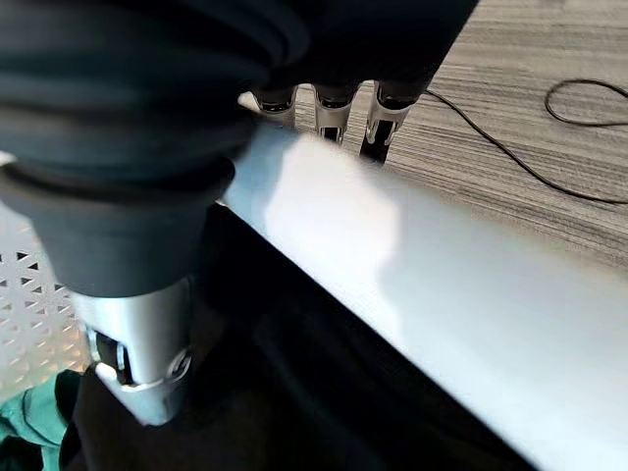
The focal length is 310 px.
The estimated depth of the surface at <237, 19> from the camera is 0.049 metres.
The estimated depth of the surface at <48, 320> from the camera is 0.197 metres.
The estimated depth of the surface at <362, 231> from the camera is 0.073 metres.
The estimated depth of the surface at <541, 280> from the camera is 0.066 metres.
The estimated depth of the surface at <568, 258> from the camera is 0.075 metres.
